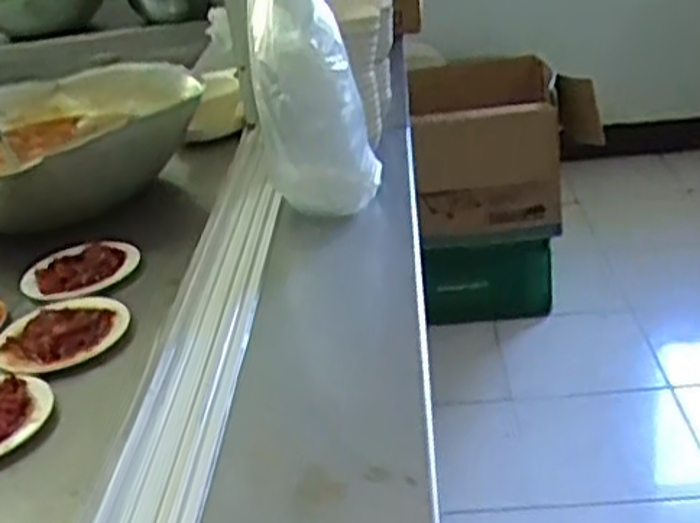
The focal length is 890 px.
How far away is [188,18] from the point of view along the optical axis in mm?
2633

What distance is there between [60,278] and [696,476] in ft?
6.37

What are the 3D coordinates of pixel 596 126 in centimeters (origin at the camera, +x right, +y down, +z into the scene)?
(71.0, -39.0, 259.5)

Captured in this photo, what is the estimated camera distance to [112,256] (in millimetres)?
1138

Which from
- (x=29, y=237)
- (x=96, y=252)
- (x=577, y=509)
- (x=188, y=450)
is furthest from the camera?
(x=577, y=509)

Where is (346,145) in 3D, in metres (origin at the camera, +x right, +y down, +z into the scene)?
(-0.005, -0.144, 1.105)

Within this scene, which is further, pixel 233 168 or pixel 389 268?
pixel 233 168

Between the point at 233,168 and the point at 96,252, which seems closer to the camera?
the point at 96,252

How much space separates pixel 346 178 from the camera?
1.13m

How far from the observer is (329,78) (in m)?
1.03

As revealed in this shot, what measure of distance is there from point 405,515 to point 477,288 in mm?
1986

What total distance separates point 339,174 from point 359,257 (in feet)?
0.42

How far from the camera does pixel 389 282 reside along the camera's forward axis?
1.20 meters

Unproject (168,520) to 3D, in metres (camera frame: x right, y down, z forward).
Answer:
(-0.137, 0.196, 0.672)

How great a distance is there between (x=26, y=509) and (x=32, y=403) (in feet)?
0.44

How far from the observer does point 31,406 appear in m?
0.84

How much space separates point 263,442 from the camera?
739 mm

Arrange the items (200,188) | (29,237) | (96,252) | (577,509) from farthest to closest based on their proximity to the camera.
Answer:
1. (577,509)
2. (200,188)
3. (29,237)
4. (96,252)

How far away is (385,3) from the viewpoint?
1282mm

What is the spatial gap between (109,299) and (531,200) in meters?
1.62

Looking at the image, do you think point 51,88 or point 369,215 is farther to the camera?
point 51,88

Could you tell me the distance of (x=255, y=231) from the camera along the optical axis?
118.2 cm

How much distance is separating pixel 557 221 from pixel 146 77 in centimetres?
154.3
